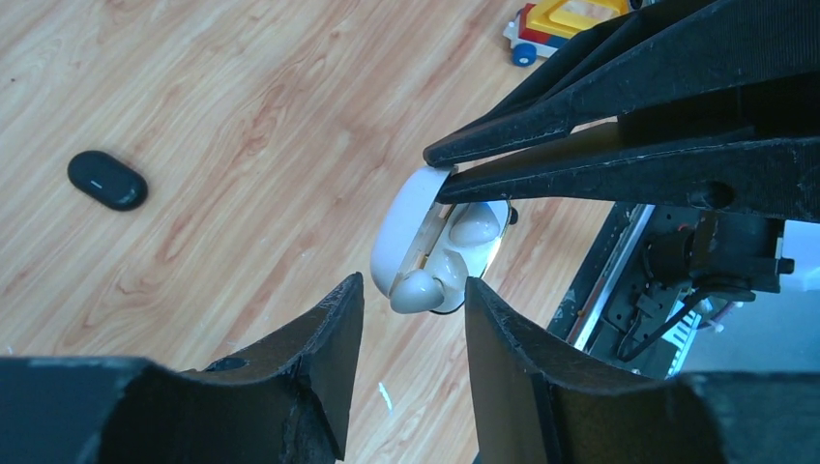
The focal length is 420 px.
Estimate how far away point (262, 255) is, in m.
0.403
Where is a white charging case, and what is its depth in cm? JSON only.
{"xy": [436, 246], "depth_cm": 15.3}
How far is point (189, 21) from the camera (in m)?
0.417
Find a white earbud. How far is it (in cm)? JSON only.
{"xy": [417, 297], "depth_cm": 14.3}
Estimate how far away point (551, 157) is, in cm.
12.7
